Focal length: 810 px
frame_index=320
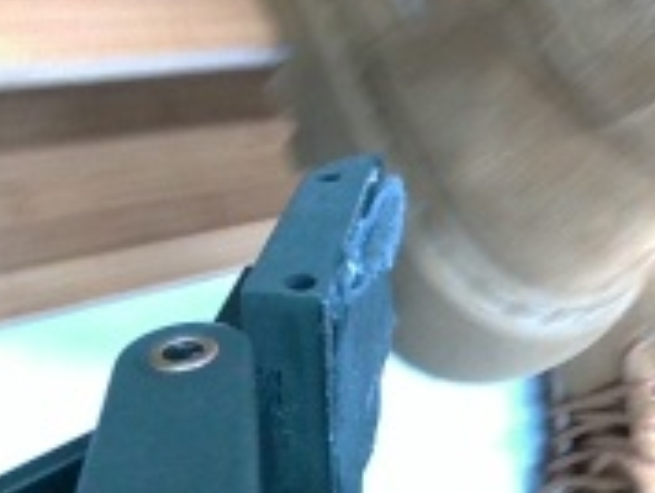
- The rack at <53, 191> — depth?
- 15 inches
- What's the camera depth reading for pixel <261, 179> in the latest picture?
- 17 inches
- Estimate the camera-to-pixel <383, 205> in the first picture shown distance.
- 4 inches
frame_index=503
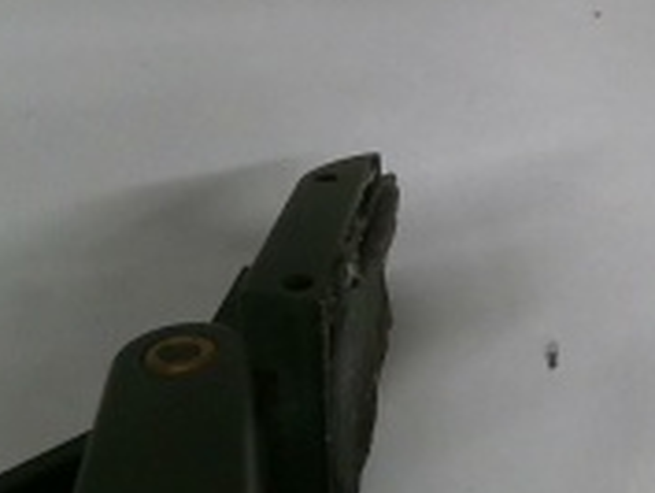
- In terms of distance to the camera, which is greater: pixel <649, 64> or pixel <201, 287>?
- pixel <649, 64>
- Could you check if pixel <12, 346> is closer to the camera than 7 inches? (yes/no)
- yes
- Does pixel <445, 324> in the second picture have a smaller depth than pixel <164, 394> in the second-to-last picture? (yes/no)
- no
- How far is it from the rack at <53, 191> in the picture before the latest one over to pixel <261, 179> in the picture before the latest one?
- 4 inches
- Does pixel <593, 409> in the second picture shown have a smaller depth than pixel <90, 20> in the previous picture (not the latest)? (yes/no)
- yes
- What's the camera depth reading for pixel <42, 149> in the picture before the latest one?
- 15 inches
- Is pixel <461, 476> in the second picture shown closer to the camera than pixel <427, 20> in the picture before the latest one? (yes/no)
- yes
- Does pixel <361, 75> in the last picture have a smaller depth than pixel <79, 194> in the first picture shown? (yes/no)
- yes
